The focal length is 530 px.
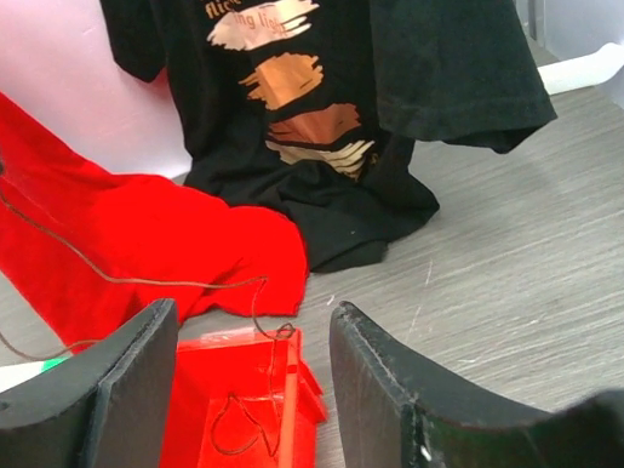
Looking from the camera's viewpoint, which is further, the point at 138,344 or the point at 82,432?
the point at 138,344

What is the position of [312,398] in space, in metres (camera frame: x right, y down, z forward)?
(-0.001, 0.119, 0.379)

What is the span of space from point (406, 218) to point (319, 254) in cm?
9.1

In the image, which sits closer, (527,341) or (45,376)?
(45,376)

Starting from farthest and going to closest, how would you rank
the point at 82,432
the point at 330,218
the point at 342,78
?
1. the point at 330,218
2. the point at 342,78
3. the point at 82,432

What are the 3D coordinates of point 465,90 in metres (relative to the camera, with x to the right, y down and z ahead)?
(0.090, -0.085, 0.324)

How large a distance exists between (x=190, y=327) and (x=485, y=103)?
34.6 centimetres

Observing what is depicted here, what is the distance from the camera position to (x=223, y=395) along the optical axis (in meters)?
0.44

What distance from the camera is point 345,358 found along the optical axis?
0.12 meters

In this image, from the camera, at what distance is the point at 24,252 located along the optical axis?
13.82 inches

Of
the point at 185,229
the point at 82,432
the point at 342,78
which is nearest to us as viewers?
the point at 82,432

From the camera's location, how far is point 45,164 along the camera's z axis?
2.043 ft

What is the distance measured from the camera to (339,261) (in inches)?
19.95

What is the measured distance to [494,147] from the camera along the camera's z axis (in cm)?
37.5

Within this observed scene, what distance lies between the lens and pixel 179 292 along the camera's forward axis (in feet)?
1.73

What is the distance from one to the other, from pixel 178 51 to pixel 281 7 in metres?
0.19

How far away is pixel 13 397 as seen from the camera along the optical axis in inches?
2.93

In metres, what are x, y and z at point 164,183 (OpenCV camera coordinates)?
(-0.187, -0.063, 0.647)

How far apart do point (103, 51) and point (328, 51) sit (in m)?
0.35

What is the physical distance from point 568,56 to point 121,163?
58.7 cm

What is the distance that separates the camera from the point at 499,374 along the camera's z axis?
39.7 centimetres

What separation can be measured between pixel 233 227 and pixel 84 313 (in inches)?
7.89

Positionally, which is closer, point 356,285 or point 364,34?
point 364,34
